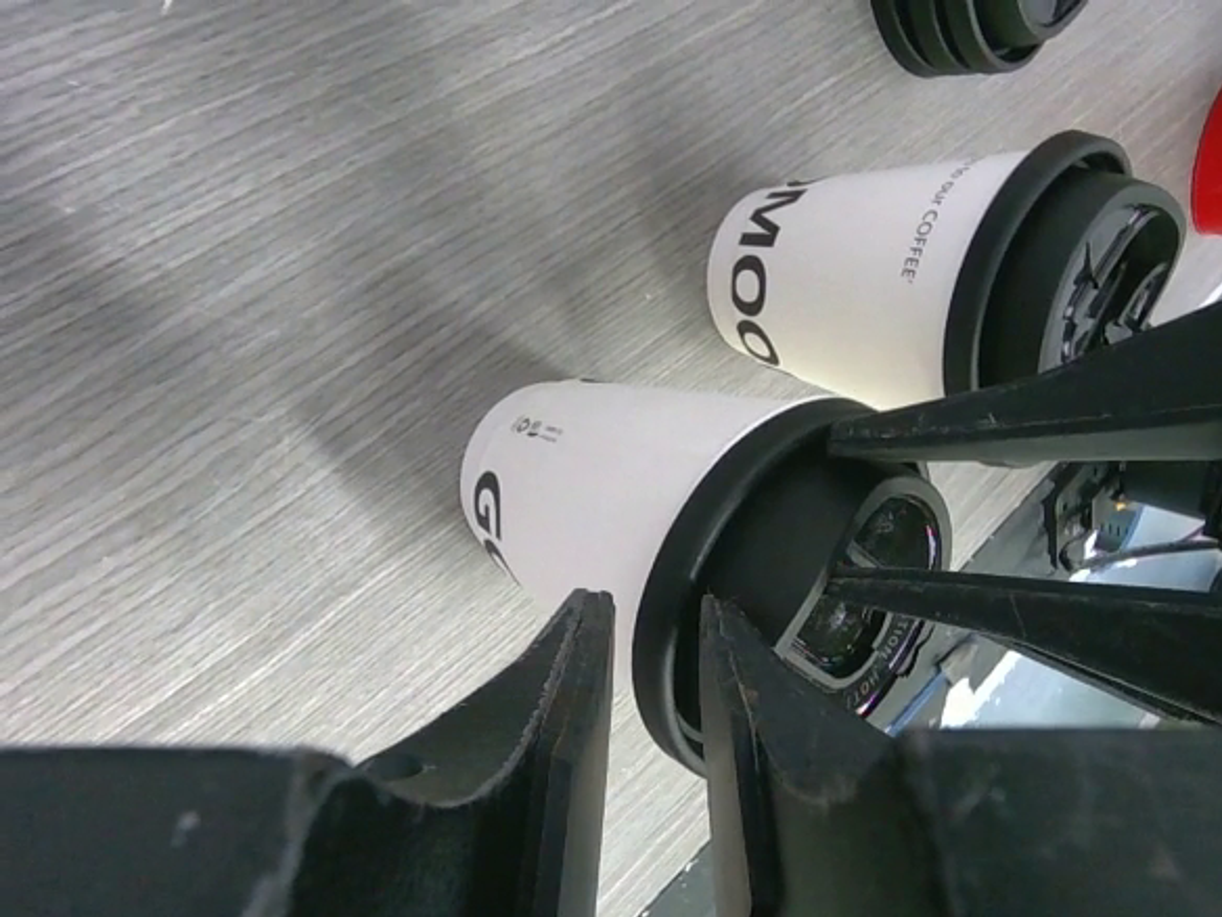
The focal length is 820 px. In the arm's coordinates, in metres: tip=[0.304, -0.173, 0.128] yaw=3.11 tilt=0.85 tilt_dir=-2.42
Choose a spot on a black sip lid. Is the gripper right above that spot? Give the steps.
Black sip lid: at (932, 36)
Spot straight below the gripper: (645, 603)
Offset right in the image ≈ 0.206 m
Offset up in the image ≈ 0.131 m
Image right, in the arm's axes = (cos(yaw), sin(yaw)) = (cos(3.11), sin(3.11)) = (-1.000, 0.032)
Image up, in the arm's axes = (-sin(yaw), cos(yaw)) = (-0.032, -1.000)
Move = offset right · image right + offset up · image up = 0.206 · (-1.000, 0.032) + 0.131 · (-0.032, -1.000) = (-0.210, -0.124) m
Goal = tip + move = (0.304, -0.173) + (-0.210, -0.124) = (0.094, -0.297) m
Length of the move = √((-0.210)² + (-0.124)²) = 0.244 m
Lined up (within 0.02 m)? 0.244 ≥ 0.02, so no
